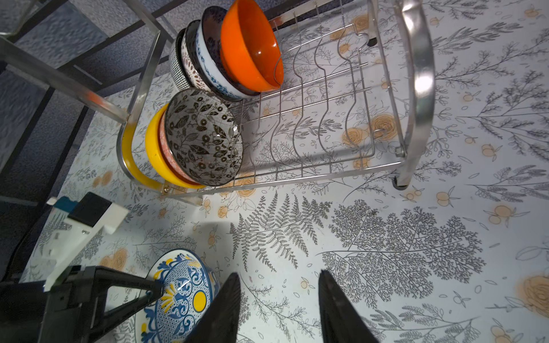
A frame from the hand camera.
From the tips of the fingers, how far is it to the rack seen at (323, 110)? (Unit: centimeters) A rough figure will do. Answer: About 27 cm
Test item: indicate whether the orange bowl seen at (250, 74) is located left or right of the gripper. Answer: Left
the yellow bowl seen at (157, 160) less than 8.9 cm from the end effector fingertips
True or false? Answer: False
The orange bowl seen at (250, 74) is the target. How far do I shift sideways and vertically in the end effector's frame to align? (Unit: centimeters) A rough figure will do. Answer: Left 4 cm, then up 8 cm
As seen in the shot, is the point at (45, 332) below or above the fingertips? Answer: Below
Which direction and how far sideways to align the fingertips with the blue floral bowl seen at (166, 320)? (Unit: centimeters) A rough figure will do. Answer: Left 14 cm
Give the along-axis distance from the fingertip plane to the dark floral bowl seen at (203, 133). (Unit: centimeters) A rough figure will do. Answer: About 22 cm
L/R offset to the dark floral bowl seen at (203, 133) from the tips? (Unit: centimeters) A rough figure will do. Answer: Left 11 cm
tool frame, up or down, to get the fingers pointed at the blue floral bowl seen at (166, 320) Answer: Down
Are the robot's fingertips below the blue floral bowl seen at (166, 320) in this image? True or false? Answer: False
